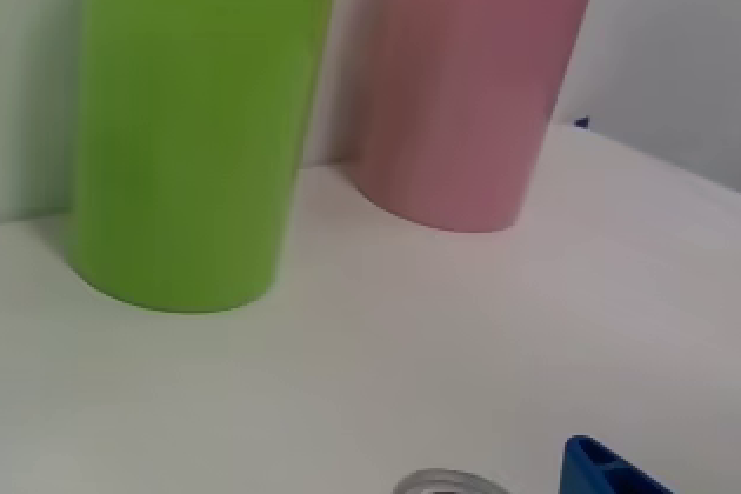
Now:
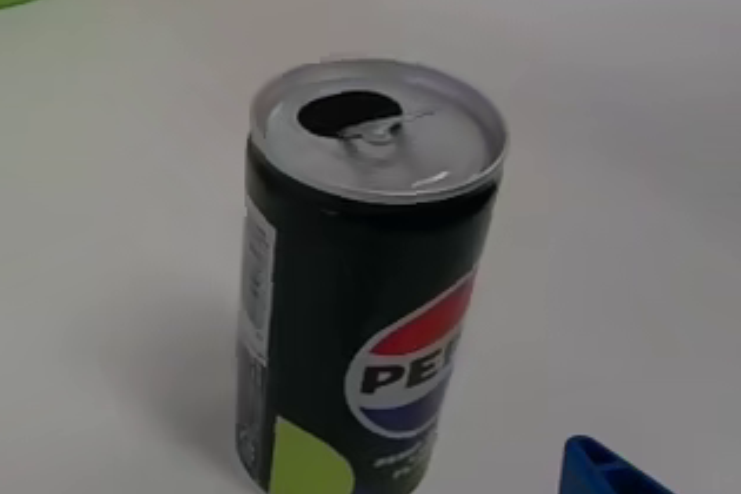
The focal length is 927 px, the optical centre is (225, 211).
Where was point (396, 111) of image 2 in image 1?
out of view
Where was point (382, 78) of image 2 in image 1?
[474, 488]
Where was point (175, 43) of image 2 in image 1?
[327, 369]
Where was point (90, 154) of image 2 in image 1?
[256, 450]
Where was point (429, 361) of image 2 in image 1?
out of view
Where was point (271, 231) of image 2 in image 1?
out of view
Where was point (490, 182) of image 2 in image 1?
out of view
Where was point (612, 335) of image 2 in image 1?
out of view
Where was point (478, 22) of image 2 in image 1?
[563, 399]
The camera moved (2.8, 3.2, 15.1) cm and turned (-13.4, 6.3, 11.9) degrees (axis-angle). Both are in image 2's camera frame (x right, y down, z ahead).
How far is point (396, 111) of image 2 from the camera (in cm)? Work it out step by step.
Same point in image 1: out of view, so can't triangulate
Depth: about 19.6 cm
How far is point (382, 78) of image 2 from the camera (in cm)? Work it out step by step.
Same point in image 1: (474, 488)
Lens distortion: small
With the camera's turn undone = (474, 488) rotated by (13.4, -6.3, -11.9) degrees = (388, 218)
Shift in y = 218 - 78 = 140 px
Pixels from centre = 218 - 211 = 7 px
Depth = (focal length * move down - pixels from centre * move ahead) / shift = (927 * 3.2 - 7 * 15.1) / 140 = (2966.4 - 105.7) / 140 = 2860.7 / 140 = 20.4 cm
